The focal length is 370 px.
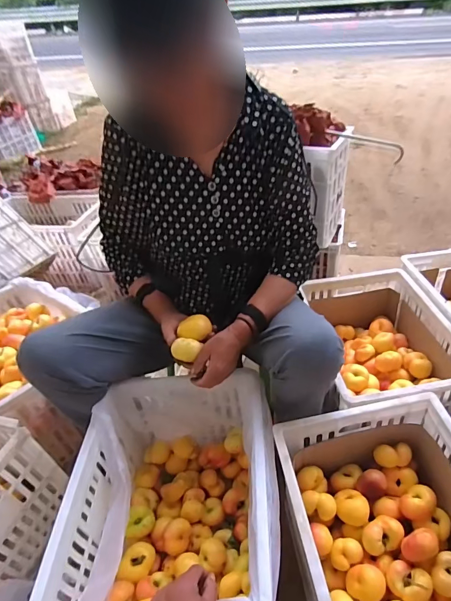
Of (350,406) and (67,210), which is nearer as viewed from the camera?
(350,406)

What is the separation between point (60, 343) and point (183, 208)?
0.353m

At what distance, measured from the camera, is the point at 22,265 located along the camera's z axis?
138.8 cm

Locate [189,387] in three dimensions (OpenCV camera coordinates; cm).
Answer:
(-7.7, 21.1, 88.0)

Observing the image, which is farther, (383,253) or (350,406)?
(383,253)

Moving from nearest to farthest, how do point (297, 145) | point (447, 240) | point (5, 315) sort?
point (297, 145)
point (5, 315)
point (447, 240)

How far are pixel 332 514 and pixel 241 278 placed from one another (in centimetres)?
54.8

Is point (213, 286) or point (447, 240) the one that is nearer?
point (213, 286)

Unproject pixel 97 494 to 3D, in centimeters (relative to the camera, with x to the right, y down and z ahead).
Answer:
(-24.2, 37.9, 71.8)

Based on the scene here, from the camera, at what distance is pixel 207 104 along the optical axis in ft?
2.399

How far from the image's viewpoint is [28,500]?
0.815m

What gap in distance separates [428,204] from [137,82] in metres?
1.978

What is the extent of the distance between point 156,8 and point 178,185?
0.251m

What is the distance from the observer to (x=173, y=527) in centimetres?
76.6

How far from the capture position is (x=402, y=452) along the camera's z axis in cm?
69.4

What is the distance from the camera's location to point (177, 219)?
0.839 metres

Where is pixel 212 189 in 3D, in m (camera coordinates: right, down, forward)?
(-0.013, -0.202, 0.806)

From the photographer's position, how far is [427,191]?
2.303m

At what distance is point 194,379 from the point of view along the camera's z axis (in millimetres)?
773

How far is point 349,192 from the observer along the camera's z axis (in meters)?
2.468

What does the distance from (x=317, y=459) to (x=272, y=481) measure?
6.11 inches

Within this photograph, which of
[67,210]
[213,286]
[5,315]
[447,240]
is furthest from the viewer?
[67,210]

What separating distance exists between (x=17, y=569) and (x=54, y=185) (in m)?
1.613
